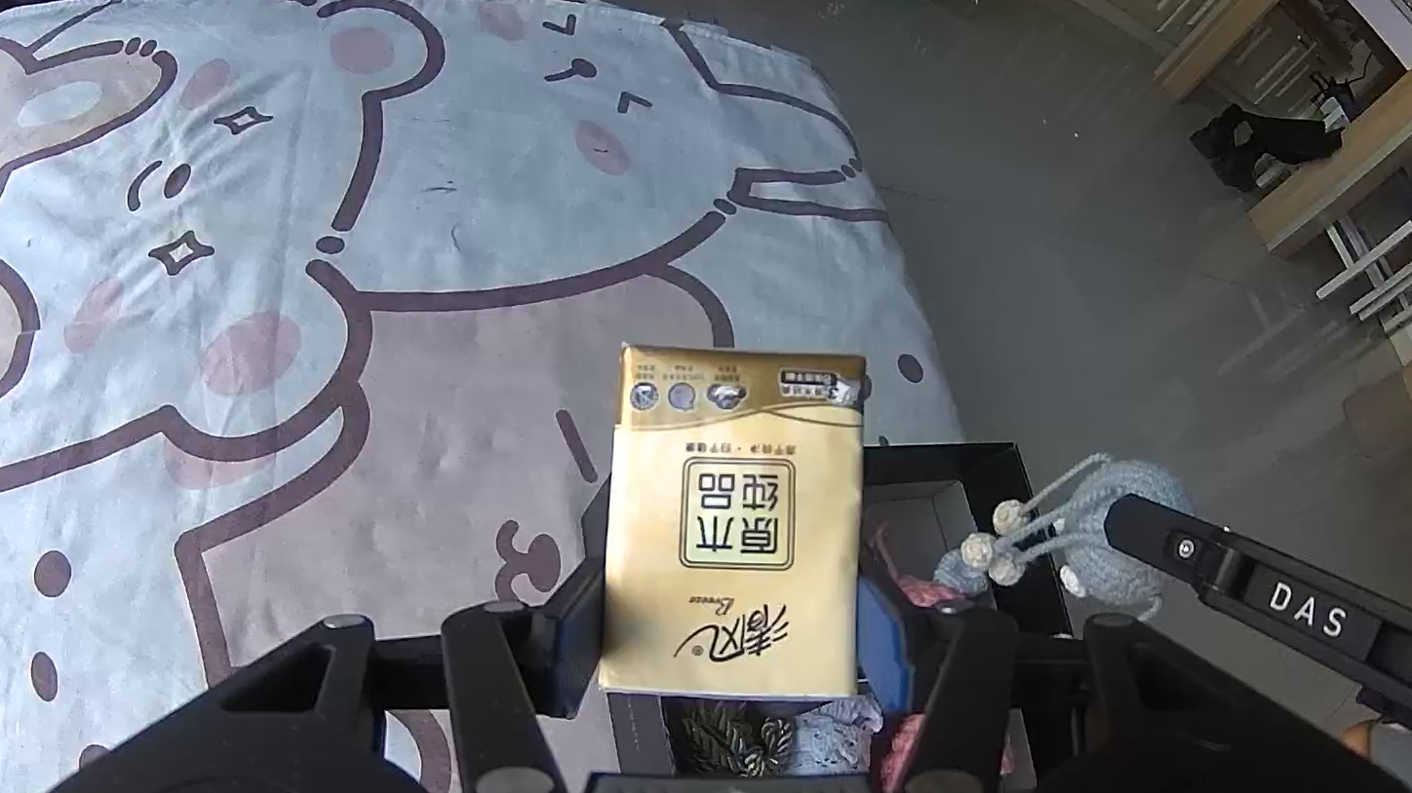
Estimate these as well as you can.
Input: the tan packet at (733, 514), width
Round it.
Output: About 5 cm.
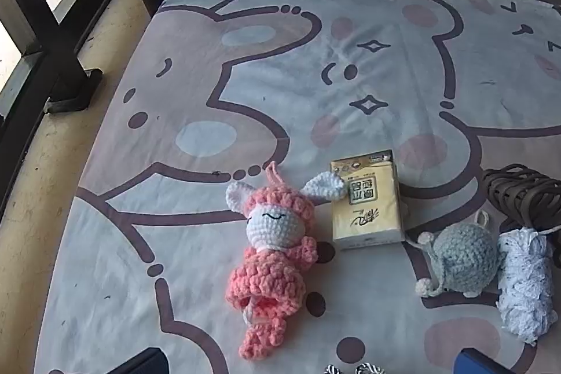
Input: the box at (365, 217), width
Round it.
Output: About 5 cm.
